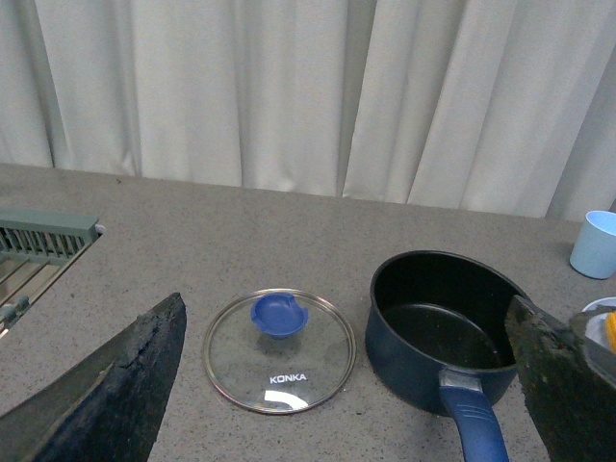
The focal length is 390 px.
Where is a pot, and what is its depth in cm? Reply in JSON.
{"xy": [424, 361], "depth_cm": 32.5}
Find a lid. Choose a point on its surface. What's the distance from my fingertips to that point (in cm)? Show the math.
Where the fingertips would meet: pixel (346, 306), depth ≈ 10.2 cm
Lid: pixel (280, 351), depth ≈ 42.0 cm
Ahead = object depth − fingertip depth = 42.0 − 10.2 = 31.8 cm
Right of the fingertips ≈ -3.9 cm
Down from the fingertips ≈ 10.7 cm
Distance = √(ahead² + right² + down²) = √(31.8² + (-3.9)² + 10.7²) = 33.8 cm
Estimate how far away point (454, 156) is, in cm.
66.6
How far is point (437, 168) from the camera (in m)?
0.682
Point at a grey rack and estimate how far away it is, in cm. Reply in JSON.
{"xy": [43, 240], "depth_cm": 62.3}
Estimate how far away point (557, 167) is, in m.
0.674
